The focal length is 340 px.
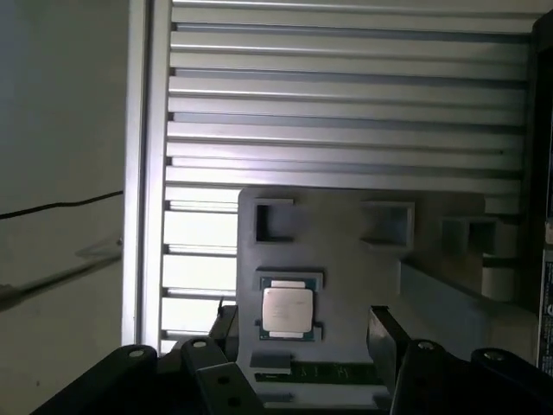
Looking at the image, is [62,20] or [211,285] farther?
[62,20]

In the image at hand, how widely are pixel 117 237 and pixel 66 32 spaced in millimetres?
715

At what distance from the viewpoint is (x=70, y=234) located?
45.69 inches

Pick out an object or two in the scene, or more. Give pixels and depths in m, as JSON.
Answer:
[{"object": "cpu", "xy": [287, 309], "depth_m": 0.288}]

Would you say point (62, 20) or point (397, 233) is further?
point (62, 20)

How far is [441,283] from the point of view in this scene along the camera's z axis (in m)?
0.22

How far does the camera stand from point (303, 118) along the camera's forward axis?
0.997 ft

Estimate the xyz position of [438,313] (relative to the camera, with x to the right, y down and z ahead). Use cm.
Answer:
(10.4, 6.6, 22.0)

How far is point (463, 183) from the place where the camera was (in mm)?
303

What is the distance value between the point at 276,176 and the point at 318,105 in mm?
74

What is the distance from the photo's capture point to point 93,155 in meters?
1.16

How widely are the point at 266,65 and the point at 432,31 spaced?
150mm

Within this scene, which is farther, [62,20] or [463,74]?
[62,20]

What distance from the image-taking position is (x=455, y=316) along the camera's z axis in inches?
7.59

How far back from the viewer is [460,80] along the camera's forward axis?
300mm

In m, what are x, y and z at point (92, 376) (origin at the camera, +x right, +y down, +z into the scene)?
(-0.047, 0.042, 0.087)

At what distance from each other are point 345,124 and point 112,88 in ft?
3.62

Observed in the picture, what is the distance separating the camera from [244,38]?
0.990 feet
